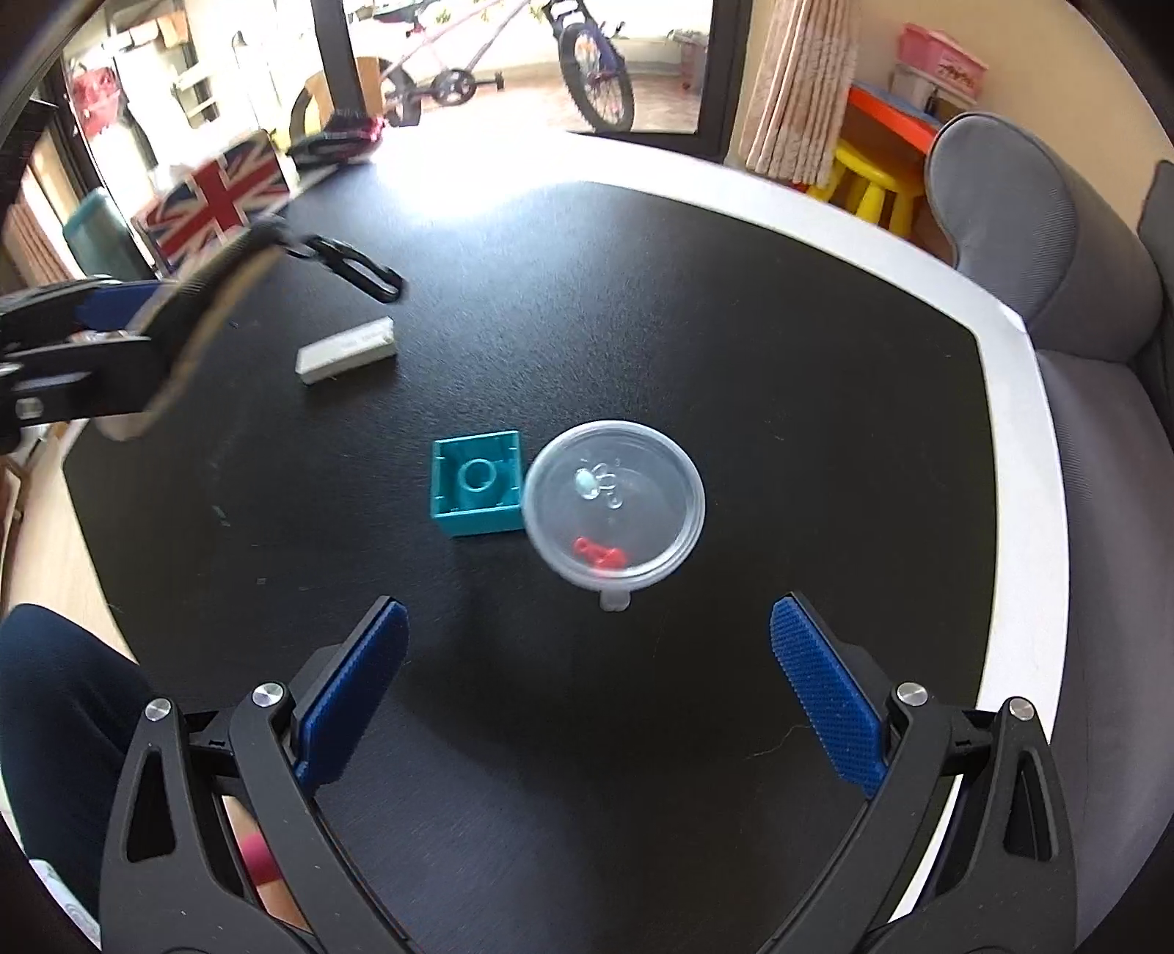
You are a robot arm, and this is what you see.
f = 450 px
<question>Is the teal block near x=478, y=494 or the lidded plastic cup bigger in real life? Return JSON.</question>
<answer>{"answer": "lidded plastic cup"}</answer>
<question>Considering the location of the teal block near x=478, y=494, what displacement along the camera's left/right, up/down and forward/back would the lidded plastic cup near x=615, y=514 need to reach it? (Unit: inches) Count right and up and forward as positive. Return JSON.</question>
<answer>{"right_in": -1.8, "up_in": 0.3, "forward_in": 0.2}</answer>
